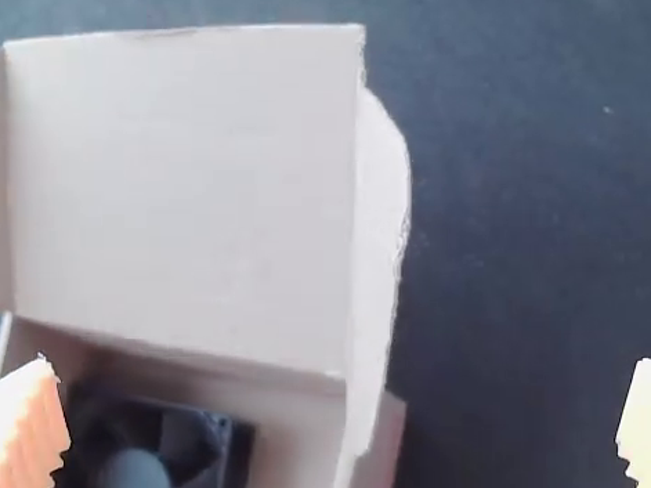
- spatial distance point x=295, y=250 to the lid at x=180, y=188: 5.0 cm
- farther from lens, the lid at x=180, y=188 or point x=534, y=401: point x=534, y=401
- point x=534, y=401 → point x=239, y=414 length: 14.4 cm
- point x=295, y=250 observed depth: 26.7 cm
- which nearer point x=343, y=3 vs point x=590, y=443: point x=590, y=443
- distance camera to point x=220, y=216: 27.5 cm
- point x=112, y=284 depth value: 29.9 cm
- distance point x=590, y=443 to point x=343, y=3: 29.4 cm
